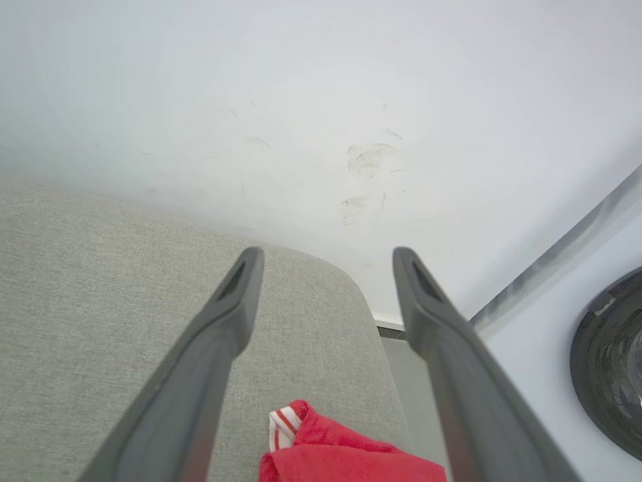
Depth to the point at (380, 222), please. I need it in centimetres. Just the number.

65.2

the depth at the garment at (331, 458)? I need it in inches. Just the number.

9.1

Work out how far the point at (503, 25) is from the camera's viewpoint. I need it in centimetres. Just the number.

46.3

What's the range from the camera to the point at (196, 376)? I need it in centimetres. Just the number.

6.7

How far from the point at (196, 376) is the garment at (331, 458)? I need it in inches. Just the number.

8.2

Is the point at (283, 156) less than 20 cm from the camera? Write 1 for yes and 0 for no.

0

